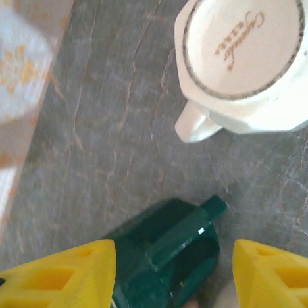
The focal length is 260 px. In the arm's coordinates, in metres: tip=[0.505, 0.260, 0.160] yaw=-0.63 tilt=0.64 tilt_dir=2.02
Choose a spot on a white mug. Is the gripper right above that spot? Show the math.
White mug: pixel (270, 59)
Going straight down, the gripper lands at: (267, 176)
Gap right in the image ~ 0.024 m
Gap up in the image ~ 0.069 m
Image right, in the arm's axes = (cos(yaw), sin(yaw)) = (cos(-0.63), sin(-0.63)) = (0.808, -0.589)
Image up, in the arm's axes = (-sin(yaw), cos(yaw)) = (0.589, 0.808)
Move = gap right * image right + gap up * image up = 0.024 * (0.808, -0.589) + 0.069 * (0.589, 0.808) = (0.060, 0.042) m
Goal = tip + move = (0.505, 0.260) + (0.060, 0.042) = (0.565, 0.302) m
Length of the move = sqrt(0.060**2 + 0.042**2) = 0.073 m
Lined up (within 0.02 m)? 0.073 >= 0.02, so no
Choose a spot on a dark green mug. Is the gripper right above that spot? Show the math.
Dark green mug: pixel (165, 243)
Going straight down, the gripper lands at: (267, 176)
Gap right in the image ~ -0.045 m
Gap up in the image ~ -0.037 m
Image right, in the arm's axes = (cos(yaw), sin(yaw)) = (cos(-0.63), sin(-0.63)) = (0.808, -0.589)
Image up, in the arm's axes = (-sin(yaw), cos(yaw)) = (0.589, 0.808)
Move = gap right * image right + gap up * image up = -0.045 * (0.808, -0.589) + (-0.037) * (0.589, 0.808) = (-0.058, -0.003) m
Goal = tip + move = (0.505, 0.260) + (-0.058, -0.003) = (0.447, 0.257) m
Length of the move = sqrt((-0.058)**2 + (-0.003)**2) = 0.058 m
Lined up (within 0.02 m)? 0.058 >= 0.02, so no
